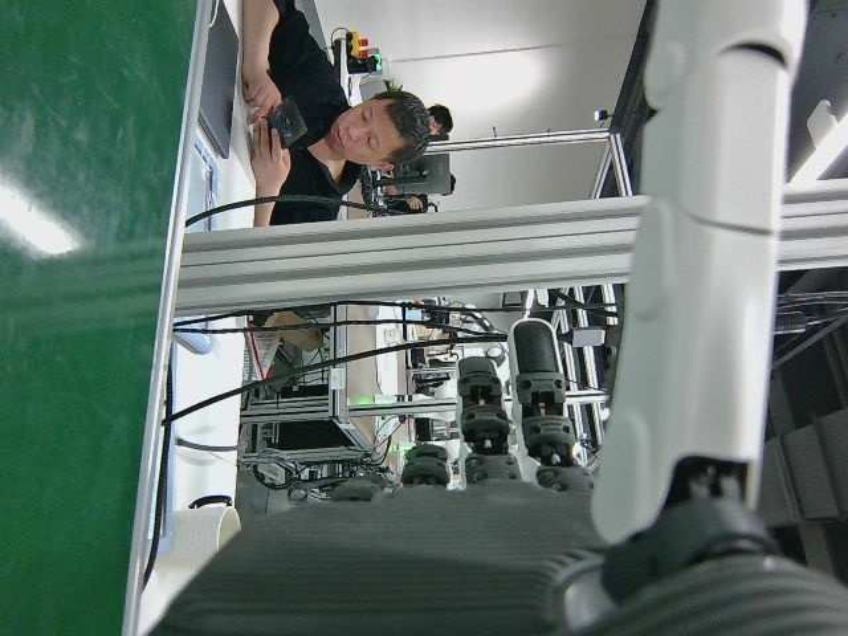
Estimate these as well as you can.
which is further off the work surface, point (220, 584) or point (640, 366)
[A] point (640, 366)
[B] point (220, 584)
A

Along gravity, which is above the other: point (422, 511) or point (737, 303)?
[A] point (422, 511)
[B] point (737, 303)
B

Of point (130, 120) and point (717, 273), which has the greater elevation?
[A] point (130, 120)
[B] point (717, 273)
B

